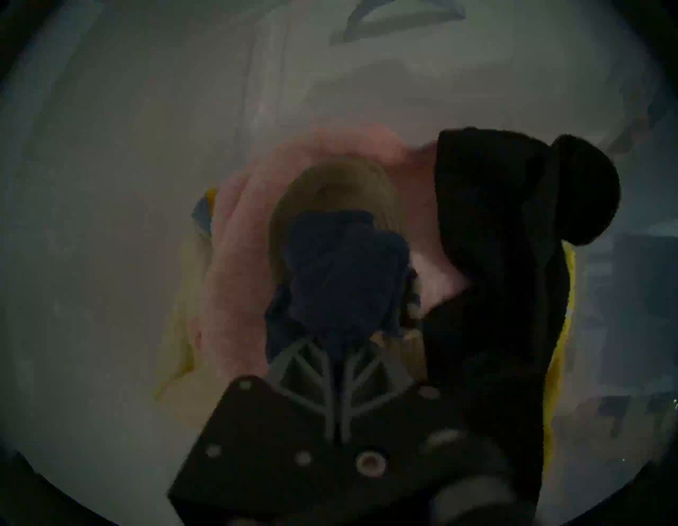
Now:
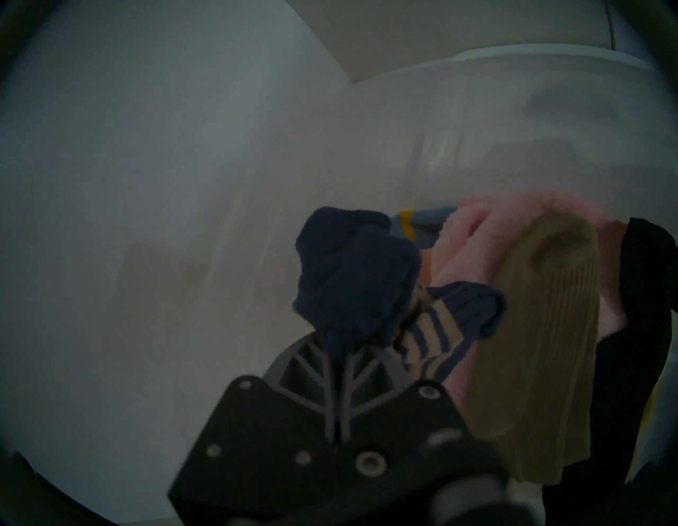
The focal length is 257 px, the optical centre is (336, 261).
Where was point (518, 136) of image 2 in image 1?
[338, 68]
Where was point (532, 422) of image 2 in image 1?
hidden
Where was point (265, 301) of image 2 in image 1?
[126, 321]
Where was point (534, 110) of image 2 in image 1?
[356, 32]
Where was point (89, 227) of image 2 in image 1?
out of view
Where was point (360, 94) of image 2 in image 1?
[188, 59]
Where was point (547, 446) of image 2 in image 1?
hidden
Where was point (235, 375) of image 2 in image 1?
[124, 406]
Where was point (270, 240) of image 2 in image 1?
[108, 252]
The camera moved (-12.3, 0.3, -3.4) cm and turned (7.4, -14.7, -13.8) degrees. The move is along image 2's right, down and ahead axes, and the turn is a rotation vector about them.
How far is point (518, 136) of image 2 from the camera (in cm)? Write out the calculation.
Match in image 1: (338, 68)
Lens distortion: too large to triangulate
Estimated depth: about 30.4 cm
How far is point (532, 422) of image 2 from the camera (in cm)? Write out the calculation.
Match in image 1: hidden, so can't triangulate
Estimated depth: about 15.8 cm
